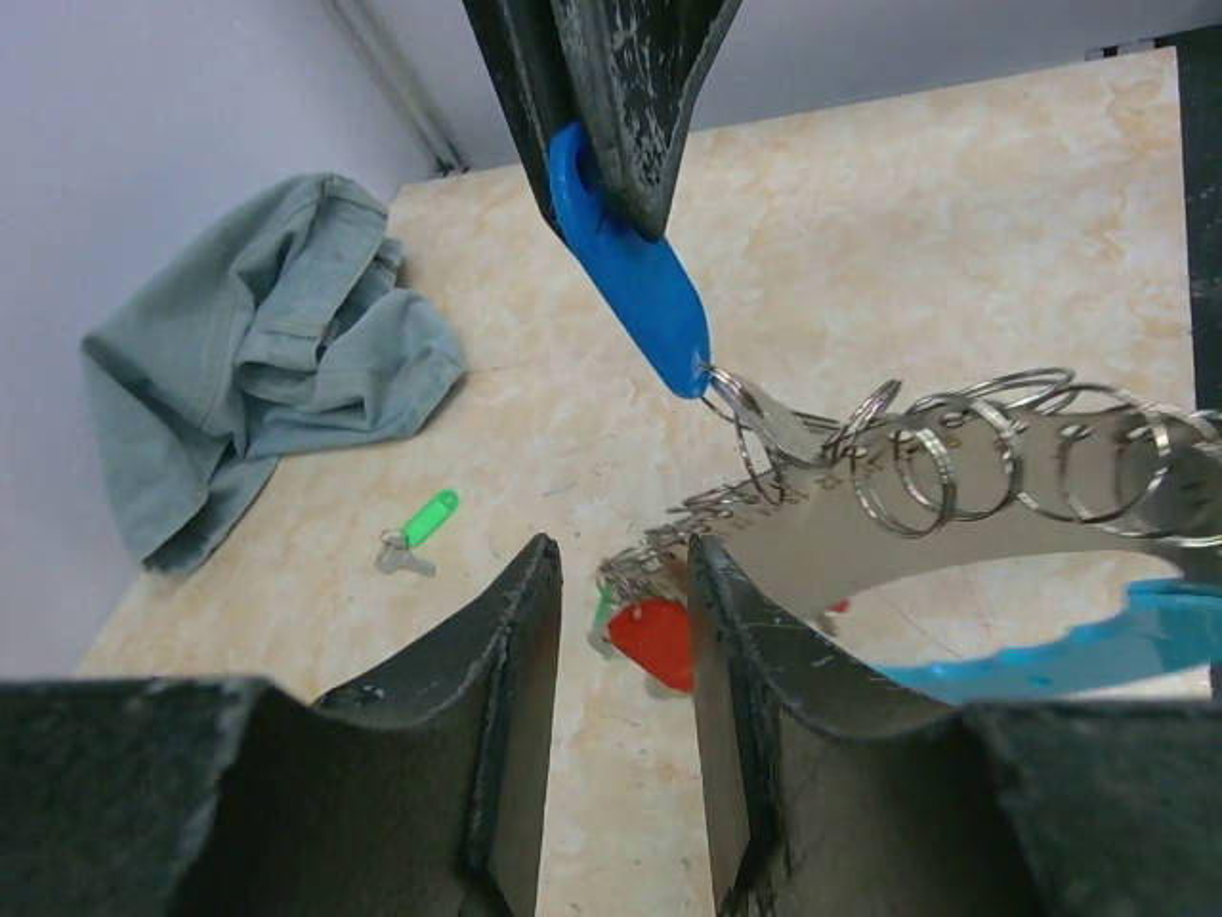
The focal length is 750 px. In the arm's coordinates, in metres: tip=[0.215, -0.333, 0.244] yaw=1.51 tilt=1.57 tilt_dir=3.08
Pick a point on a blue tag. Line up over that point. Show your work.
Blue tag: at (638, 276)
Going straight down, the gripper lands at: (858, 830)
Error right in the image ≈ 0.028 m (measured in the arm's xy plane; from this camera angle, the point appears left of the landing spot)
Error up in the image ≈ 0.006 m
Image right, in the arm's axes = (cos(yaw), sin(yaw)) = (cos(1.51), sin(1.51)) = (0.061, 0.998)
Image up, in the arm's axes = (-sin(yaw), cos(yaw)) = (-0.998, 0.061)
Move = error right * image right + error up * image up = 0.028 * (0.061, 0.998) + 0.006 * (-0.998, 0.061) = (-0.004, 0.028) m
Target = tip + move = (0.215, -0.333) + (-0.004, 0.028) = (0.211, -0.305) m
Length of the move = sqrt((-0.004)^2 + 0.028^2) = 0.028 m
Lined up before moving (within 0.02 m)? 0.028 >= 0.02, so no
